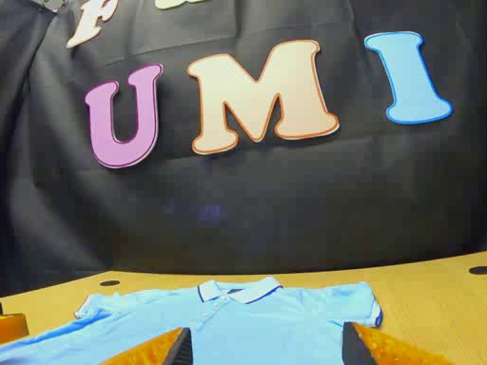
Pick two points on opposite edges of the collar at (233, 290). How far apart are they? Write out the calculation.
Actual size ≈ 15.7 cm
Edge pixels: (199, 293), (278, 288)
Size in the image = sqrt((278 - 199)^2 + (293 - 288)^2) = 79 px
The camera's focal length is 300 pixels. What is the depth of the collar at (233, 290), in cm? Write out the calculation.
Distance = focal length * actual size / size in the image = 300 * 15.7 / 79 = 59.6 cm
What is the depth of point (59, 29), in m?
0.830
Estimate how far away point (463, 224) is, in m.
0.627
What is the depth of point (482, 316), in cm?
29.5
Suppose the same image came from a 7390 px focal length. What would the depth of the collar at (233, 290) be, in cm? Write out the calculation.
Distance = focal length * actual size / size in the image = 7390 * 15.7 / 79 = 1468.6 cm
